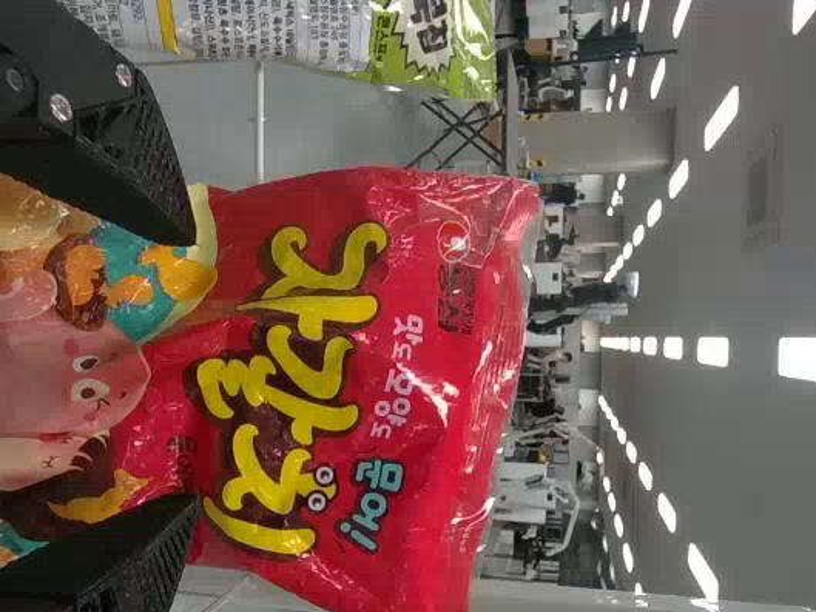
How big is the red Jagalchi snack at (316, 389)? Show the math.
True size ≈ 14.7 cm
Opposite edges: (278, 583), (360, 170)
Size in pixels = √((360 − 278)² + (583 − 170)²) = 421 px
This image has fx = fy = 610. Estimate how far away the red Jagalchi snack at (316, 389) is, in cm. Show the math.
Depth = focal length × true size / size in pixels = 610 × 14.7 / 421 = 21.3 cm
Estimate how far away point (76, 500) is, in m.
0.19
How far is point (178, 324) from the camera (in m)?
0.20
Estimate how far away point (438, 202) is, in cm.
21.5
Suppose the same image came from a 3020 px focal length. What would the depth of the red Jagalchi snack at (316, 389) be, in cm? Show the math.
Depth = focal length × true size / size in pixels = 3020 × 14.7 / 421 = 105.4 cm
